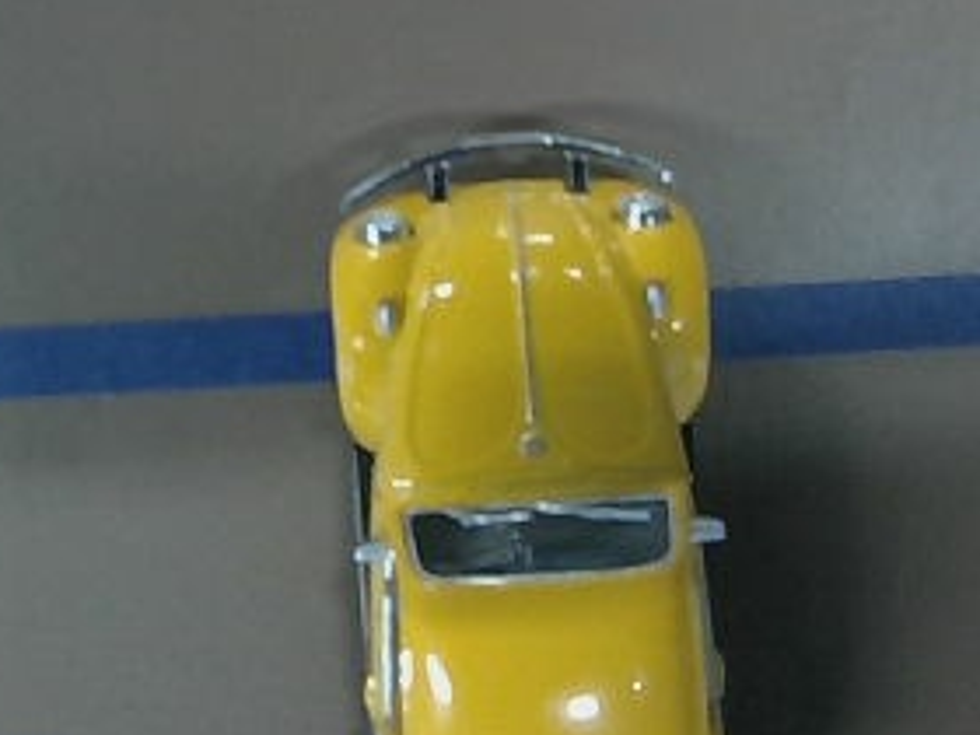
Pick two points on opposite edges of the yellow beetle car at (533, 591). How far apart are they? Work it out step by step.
Real span ≈ 4.2 cm
Endpoints: (363, 601), (706, 582)
Span in pixels = √((706 − 363)² + (601 − 582)²) = 344 px
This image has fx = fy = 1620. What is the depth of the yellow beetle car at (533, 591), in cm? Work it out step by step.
Distance from the camera = focal length × real span ÷ span in pixels = 1620 × 4.2 ÷ 344 = 19.8 cm
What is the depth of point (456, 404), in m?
0.196
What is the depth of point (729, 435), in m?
0.225
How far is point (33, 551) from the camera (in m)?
0.226
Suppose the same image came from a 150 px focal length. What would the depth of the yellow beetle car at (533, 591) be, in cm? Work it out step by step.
Distance from the camera = focal length × real span ÷ span in pixels = 150 × 4.2 ÷ 344 = 1.8 cm
